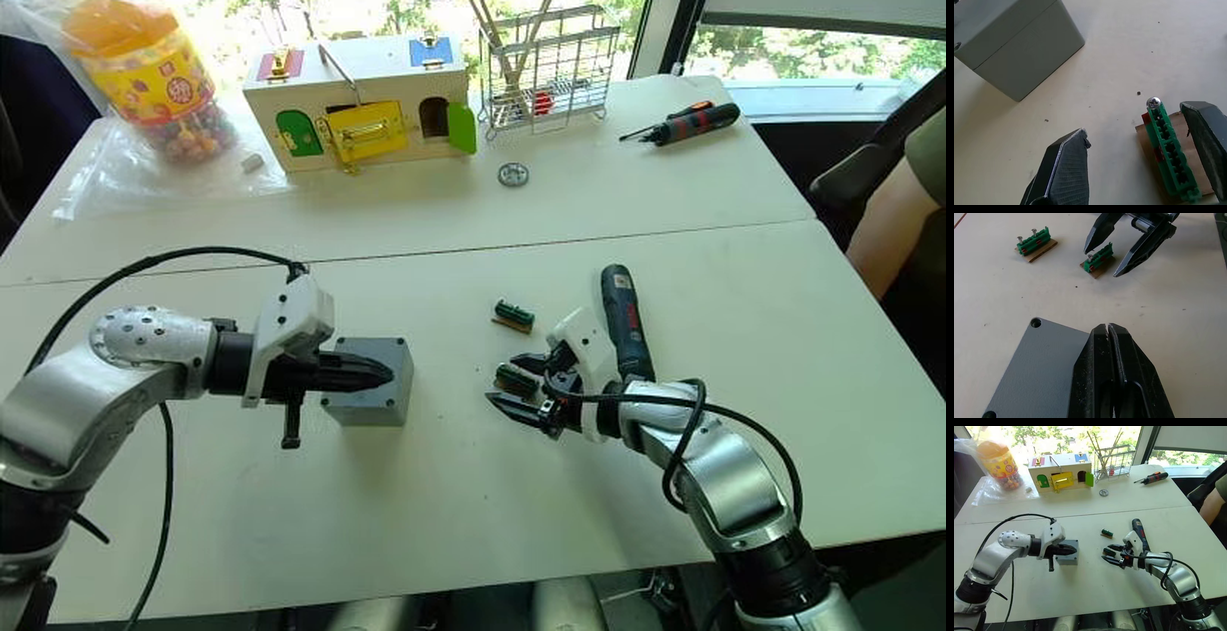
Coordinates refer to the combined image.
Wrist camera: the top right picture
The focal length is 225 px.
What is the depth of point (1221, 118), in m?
0.076
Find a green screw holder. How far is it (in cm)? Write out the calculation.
Location: (1170, 152)
Endpoints: (1147, 101), (1187, 200)
Size in pixels = √((1187 − 1147)² + (200 − 101)²) = 107 px
Real size ≈ 5.4 cm
Distance from the camera = focal length × real size ÷ size in pixels = 225 × 5.4 ÷ 107 = 11.4 cm
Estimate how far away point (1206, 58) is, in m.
0.142
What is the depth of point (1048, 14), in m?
0.156
